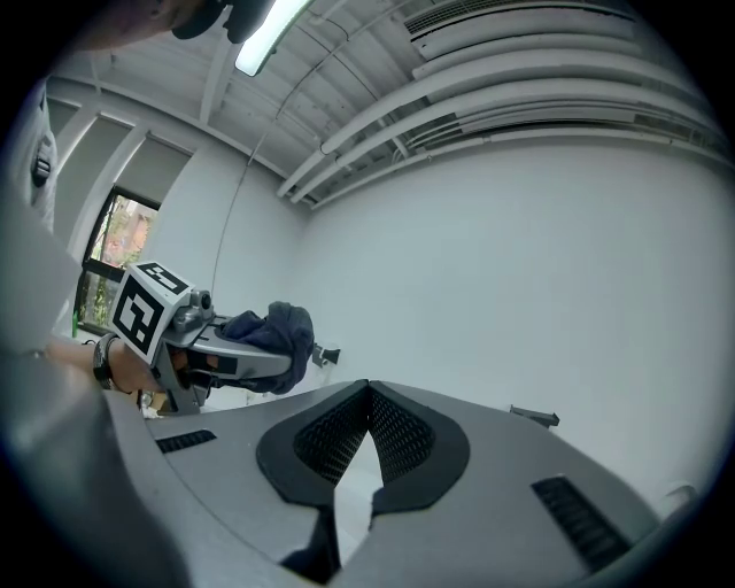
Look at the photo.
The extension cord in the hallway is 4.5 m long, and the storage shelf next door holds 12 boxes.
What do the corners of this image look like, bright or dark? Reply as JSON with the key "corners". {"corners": "dark"}
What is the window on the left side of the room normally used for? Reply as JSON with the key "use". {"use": "letting in daylight and giving a view outside"}
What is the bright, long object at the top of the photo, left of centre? A ceiling light
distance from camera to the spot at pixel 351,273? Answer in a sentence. I'd estimate 119.3cm.
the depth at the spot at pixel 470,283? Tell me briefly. Around 69.6cm.
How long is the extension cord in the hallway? The extension cord in the hallway is 4.5 m long.
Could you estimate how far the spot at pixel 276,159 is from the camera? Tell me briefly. 138.8cm.
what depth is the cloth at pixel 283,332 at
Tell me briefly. Roughly 16.2cm.
